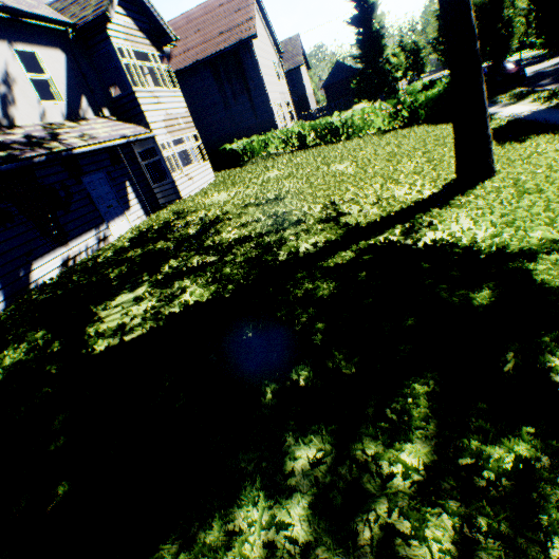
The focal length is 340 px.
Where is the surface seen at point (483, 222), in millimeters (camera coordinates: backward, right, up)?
(-6120, 3632, 1028)

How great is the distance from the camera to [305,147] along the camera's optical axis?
71.6ft

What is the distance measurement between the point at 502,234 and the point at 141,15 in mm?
16527

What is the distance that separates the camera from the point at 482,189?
7.58 metres

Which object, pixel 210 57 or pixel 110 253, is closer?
pixel 110 253

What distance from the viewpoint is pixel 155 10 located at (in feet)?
46.2

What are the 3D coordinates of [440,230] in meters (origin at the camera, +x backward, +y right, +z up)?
(-6.00, 2.81, 0.86)

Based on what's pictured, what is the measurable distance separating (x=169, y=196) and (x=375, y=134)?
12277mm

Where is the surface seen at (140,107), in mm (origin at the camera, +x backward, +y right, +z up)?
(-12731, -5394, 6656)

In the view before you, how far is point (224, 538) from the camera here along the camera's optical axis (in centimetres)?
230

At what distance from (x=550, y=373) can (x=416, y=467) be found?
1.53 meters

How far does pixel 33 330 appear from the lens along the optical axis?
19.7 ft

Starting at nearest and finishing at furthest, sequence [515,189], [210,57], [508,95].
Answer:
[515,189] < [508,95] < [210,57]

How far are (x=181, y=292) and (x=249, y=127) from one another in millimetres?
21993

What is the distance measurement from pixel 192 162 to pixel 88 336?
43.6 ft

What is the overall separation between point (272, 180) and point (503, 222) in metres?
9.39

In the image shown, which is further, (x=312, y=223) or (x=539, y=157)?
(x=539, y=157)

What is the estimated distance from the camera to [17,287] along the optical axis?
8.17 metres

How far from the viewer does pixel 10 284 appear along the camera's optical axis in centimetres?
802

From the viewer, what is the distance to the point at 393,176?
33.2ft

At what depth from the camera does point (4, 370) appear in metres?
4.98

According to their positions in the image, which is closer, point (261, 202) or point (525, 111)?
point (261, 202)

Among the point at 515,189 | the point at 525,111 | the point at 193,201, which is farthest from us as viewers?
the point at 525,111
